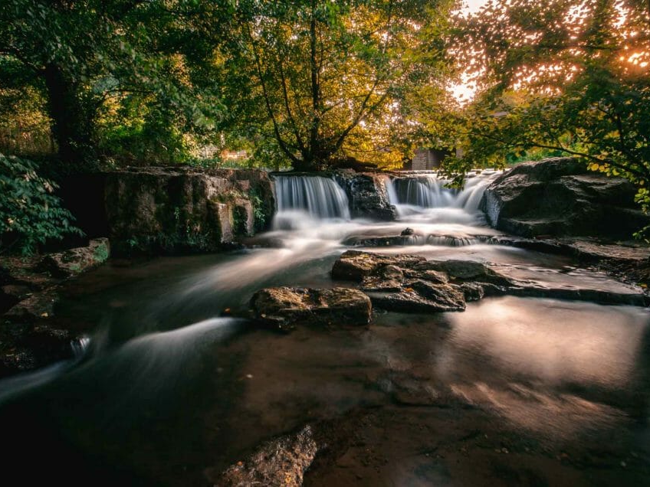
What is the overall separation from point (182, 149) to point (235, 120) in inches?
91.6

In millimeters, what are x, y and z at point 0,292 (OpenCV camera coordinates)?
(-4258, 637, 3836)

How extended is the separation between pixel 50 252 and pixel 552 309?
27.3ft

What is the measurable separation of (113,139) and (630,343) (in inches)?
436

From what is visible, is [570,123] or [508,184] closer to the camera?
[570,123]

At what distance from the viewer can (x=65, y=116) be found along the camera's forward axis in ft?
21.6

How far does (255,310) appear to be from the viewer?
3.49m

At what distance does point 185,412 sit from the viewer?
2085 millimetres

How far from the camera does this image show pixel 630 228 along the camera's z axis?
643 cm

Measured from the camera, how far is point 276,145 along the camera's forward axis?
11725mm

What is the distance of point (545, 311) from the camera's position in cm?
372

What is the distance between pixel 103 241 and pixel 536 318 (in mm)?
7290

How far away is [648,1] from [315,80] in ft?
28.8

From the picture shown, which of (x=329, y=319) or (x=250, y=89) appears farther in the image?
(x=250, y=89)

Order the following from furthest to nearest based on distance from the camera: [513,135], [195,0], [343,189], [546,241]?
[343,189]
[546,241]
[195,0]
[513,135]

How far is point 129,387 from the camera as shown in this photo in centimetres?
247

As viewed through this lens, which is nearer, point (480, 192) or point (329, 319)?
point (329, 319)

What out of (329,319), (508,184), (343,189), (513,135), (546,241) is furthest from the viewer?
(343,189)

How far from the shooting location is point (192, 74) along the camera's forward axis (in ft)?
25.9

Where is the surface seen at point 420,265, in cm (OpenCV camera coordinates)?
(157, 36, 506)

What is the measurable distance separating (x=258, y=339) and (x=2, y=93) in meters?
9.70

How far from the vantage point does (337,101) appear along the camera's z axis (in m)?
11.3

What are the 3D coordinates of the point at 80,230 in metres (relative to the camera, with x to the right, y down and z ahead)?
(-4.79, -0.26, 5.79)
